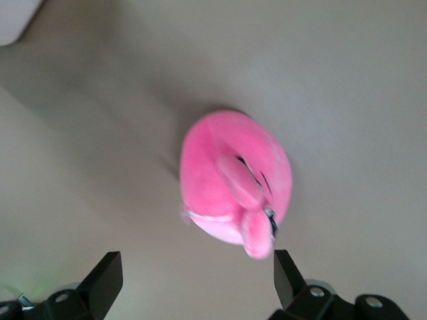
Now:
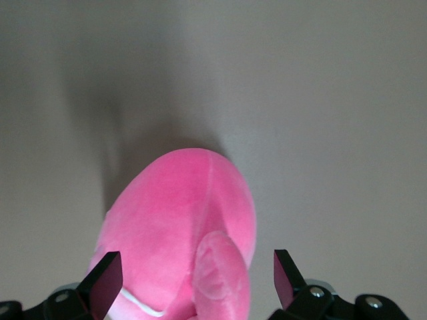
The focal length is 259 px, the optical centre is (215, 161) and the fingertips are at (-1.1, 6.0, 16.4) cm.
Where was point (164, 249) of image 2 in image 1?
[207, 184]
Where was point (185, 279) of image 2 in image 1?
[228, 192]
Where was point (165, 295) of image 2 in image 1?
[224, 207]
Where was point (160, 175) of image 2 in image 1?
[187, 150]
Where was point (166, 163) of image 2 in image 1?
[187, 142]
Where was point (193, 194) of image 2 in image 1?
[206, 147]
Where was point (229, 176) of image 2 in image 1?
[224, 122]
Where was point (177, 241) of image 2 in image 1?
[211, 176]
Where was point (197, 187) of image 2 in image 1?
[207, 142]
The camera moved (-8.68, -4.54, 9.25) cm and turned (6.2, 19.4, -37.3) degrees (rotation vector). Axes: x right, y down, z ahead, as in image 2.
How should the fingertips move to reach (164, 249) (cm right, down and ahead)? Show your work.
Same point in image 1: (207, 184)
Lens distortion: small
Without the rotation = (207, 184) rotated by (-6.2, -19.4, 37.3) degrees = (97, 174)
Disparity in y = 174 - 249 = -75 px
Pixels from centre = 174 - 161 = 13 px
Depth = (focal length × move down - pixels from centre × move ahead) / disparity = (259 × (-4.54) - 13 × 9.25) / (-75) = (-1175.86 - 120.25) / (-75) = -1296.11 / (-75) = 17.3 cm
Right of the camera = (x - centre x) × depth / focal length = (164 - 215) × 17.3 / 259 = -3.4 cm
Down from the camera = (y - centre y) × depth / focal length = (249 - 161) × 17.3 / 259 = 5.9 cm
Offset = (right, down, depth) - fingertips = (-3.4, 5.9, 17.3) - (-1.1, 6.0, 16.4) = (-2.3, -0.1, 0.9) cm
Between the fingers? maybe
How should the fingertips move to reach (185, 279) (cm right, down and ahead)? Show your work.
Same point in image 1: (228, 192)
Lens distortion: small
Without the rotation = (228, 192) rotated by (-6.2, -19.4, 37.3) degrees = (111, 194)
Disparity in y = 194 - 279 = -85 px
Pixels from centre = 194 - 161 = 33 px
Depth = (focal length × move down - pixels from centre × move ahead) / disparity = (259 × (-4.54) - 33 × 9.25) / (-85) = (-1175.86 - 305.25) / (-85) = -1481.11 / (-85) = 17.4 cm
Right of the camera = (x - centre x) × depth / focal length = (185 - 215) × 17.4 / 259 = -2.0 cm
Down from the camera = (y - centre y) × depth / focal length = (279 - 161) × 17.4 / 259 = 7.9 cm
Offset = (right, down, depth) - fingertips = (-2.0, 7.9, 17.4) - (-1.1, 6.0, 16.4) = (-0.9, 1.9, 1.0) cm
Between the fingers? no
